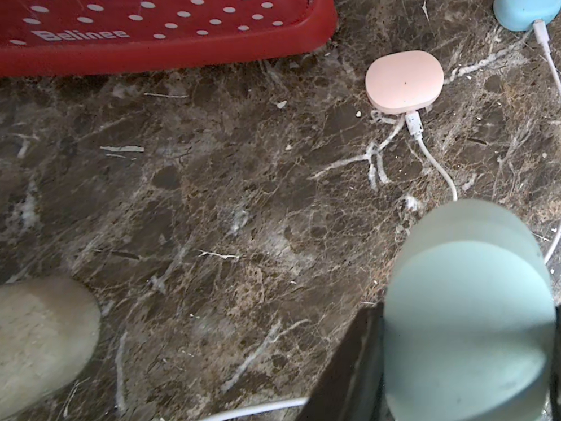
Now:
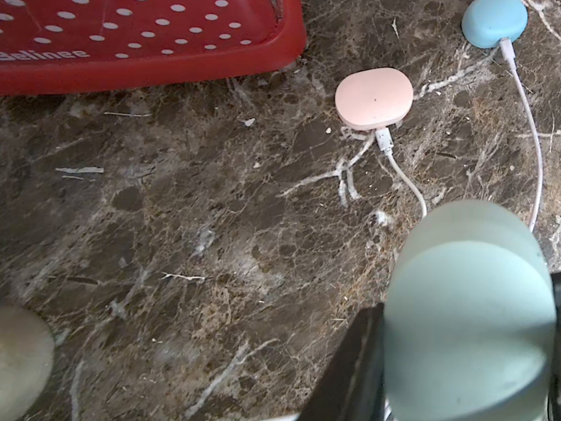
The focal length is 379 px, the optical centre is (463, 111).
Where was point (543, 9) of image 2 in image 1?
out of view
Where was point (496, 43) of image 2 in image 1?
[529, 25]
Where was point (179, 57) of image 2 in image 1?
[214, 38]
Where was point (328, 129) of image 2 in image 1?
[358, 113]
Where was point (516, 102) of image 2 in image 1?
[549, 87]
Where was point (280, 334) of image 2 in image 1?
[312, 315]
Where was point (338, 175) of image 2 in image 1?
[368, 159]
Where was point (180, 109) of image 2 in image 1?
[215, 91]
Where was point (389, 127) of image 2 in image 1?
[419, 112]
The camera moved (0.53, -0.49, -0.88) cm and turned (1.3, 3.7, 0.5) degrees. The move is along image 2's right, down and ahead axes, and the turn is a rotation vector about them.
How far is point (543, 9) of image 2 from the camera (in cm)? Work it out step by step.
In image 1: out of view, so can't triangulate
Depth ~ 38.2 cm
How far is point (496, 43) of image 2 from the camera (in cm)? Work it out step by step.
In image 1: (529, 25)
Lens distortion: small, but non-square pixels can throw off triangulation
Depth ~ 34.2 cm
